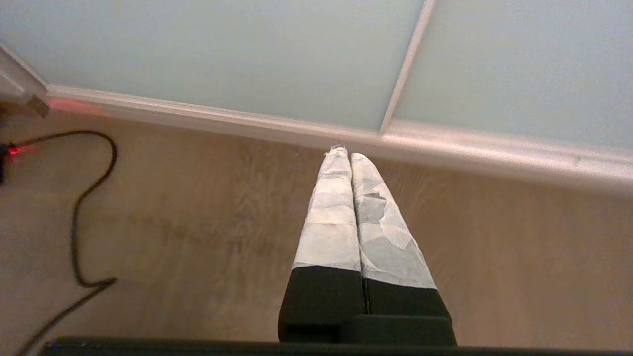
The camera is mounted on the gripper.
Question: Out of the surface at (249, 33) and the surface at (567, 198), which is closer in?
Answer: The surface at (249, 33)

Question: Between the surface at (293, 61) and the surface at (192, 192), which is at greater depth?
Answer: The surface at (192, 192)

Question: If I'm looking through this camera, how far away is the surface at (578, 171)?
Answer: Approximately 75.6 cm

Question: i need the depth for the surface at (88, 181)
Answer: Approximately 76.2 cm

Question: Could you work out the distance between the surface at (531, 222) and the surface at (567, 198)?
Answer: Approximately 13.1 cm

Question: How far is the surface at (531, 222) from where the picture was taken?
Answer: Approximately 77.2 cm

